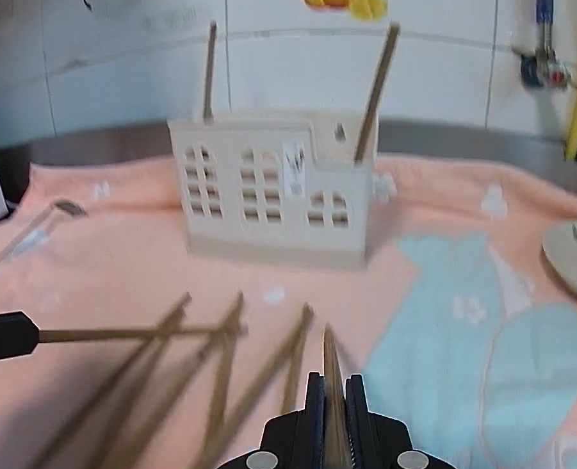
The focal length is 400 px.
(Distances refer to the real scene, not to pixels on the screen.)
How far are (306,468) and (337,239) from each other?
300 millimetres

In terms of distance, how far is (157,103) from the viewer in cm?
52.2

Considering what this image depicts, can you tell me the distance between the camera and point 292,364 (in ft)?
0.880

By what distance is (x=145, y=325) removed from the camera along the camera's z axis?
0.315 meters

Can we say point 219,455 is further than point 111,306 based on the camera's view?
No

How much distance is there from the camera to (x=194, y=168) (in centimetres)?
36.9

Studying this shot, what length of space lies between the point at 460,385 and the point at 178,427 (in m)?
0.193

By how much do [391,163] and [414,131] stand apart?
49 millimetres

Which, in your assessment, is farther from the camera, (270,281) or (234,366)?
(270,281)

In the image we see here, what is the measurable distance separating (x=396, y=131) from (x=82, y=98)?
471mm

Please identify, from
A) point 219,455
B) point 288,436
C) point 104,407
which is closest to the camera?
point 288,436

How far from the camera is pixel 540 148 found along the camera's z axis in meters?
0.411

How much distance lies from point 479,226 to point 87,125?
0.591 m

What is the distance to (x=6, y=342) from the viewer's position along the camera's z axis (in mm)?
151

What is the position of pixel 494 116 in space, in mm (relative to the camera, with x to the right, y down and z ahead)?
(251, -156, 433)

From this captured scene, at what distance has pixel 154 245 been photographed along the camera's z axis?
0.438 meters

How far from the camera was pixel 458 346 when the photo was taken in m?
0.274

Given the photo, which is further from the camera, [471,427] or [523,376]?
[523,376]

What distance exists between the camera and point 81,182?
1.843ft

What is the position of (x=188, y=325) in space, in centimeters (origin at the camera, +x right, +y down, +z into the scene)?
(-8.4, 7.3, 31.3)

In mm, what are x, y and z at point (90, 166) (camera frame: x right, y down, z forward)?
(-311, -114, 561)

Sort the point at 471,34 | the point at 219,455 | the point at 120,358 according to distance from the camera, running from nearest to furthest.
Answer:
1. the point at 219,455
2. the point at 120,358
3. the point at 471,34

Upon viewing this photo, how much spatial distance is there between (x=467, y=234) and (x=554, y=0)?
32.6cm
